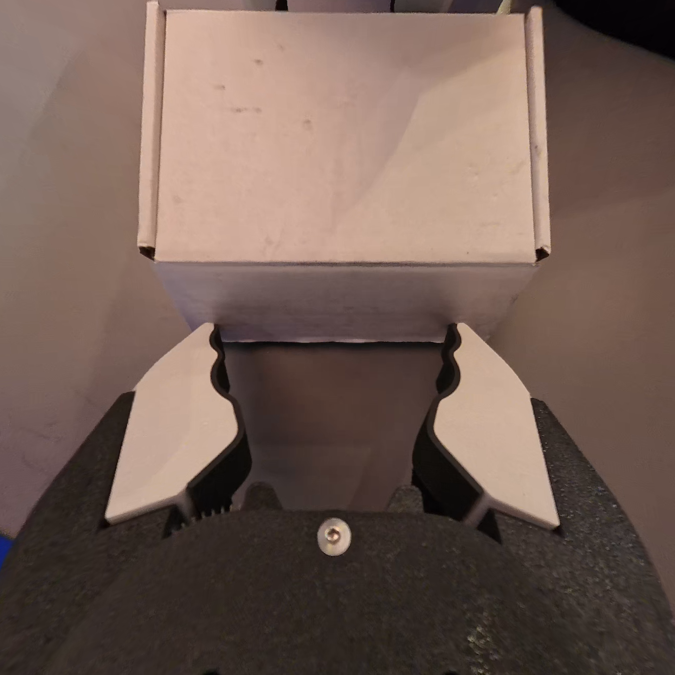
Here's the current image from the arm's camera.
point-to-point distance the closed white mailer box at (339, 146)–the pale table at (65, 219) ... 16.5 centimeters
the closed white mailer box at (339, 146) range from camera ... 10.8 centimeters
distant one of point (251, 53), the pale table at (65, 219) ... the pale table at (65, 219)
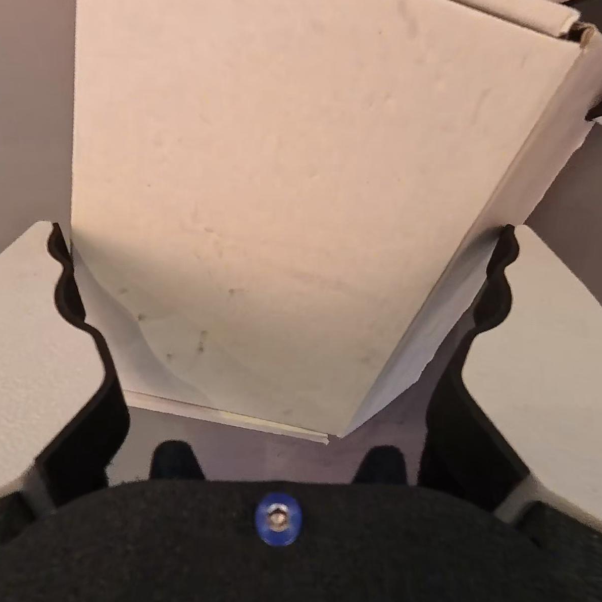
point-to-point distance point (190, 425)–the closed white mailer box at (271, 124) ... 21.0 centimeters
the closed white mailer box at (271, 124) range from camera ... 8.8 centimeters
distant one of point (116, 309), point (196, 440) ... point (196, 440)
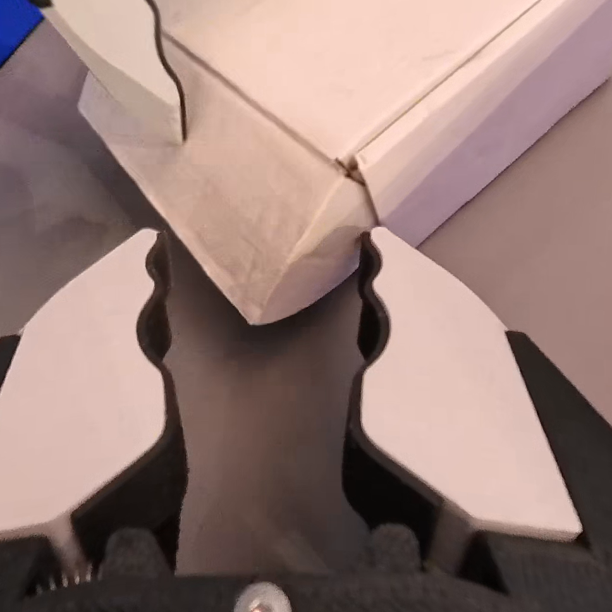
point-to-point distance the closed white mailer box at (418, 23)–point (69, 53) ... 24.7 centimeters
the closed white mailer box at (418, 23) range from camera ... 13.6 centimeters
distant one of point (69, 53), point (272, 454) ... point (69, 53)
